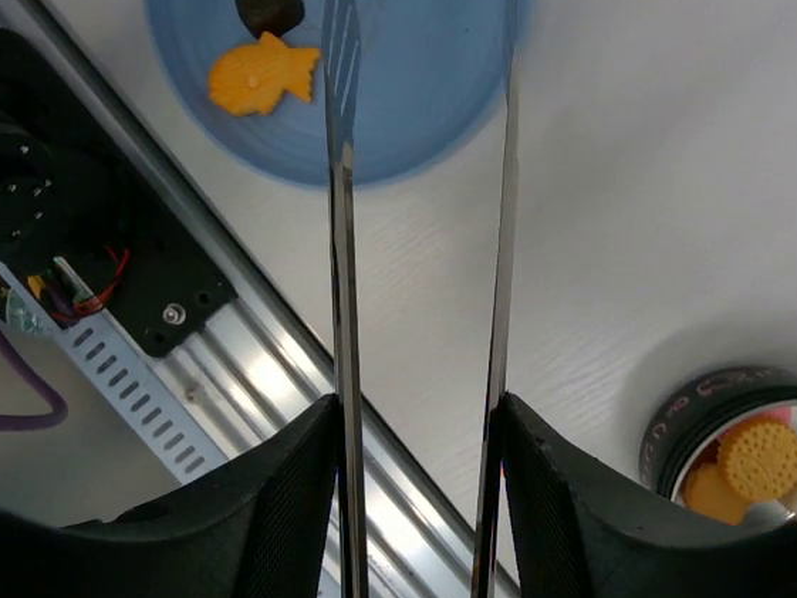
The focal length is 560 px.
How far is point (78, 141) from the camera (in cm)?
32.2
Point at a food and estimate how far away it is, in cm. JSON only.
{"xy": [250, 78], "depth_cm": 29.2}
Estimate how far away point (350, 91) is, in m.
0.302
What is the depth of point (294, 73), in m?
0.295
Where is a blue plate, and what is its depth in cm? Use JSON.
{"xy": [434, 33], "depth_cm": 29.3}
